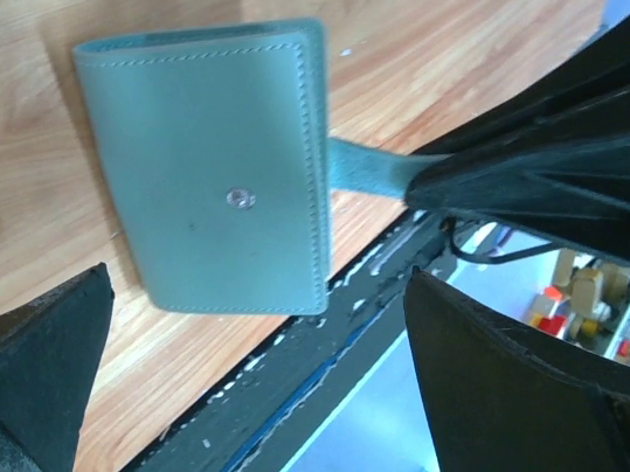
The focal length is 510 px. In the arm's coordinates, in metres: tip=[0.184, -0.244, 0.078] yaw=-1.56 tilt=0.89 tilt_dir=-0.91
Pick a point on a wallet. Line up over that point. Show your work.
Wallet: at (223, 162)
Going straight down, the gripper lands at: (165, 228)
Offset right in the picture ≈ 0.010 m
Offset up in the picture ≈ 0.027 m
Picture right, in the arm's axes = (cos(yaw), sin(yaw)) = (cos(-1.56), sin(-1.56)) = (0.011, -1.000)
Picture up, in the arm's axes = (-sin(yaw), cos(yaw)) = (1.000, 0.011)
Move = offset right · picture right + offset up · picture up = 0.010 · (0.011, -1.000) + 0.027 · (1.000, 0.011) = (0.027, -0.010) m
New position = tip + move = (0.184, -0.244) + (0.027, -0.010) = (0.211, -0.254) m
Distance to move = √(0.027² + (-0.010)²) = 0.029 m
Already lined up (within 0.02 m)? 0.029 ≥ 0.02, so no
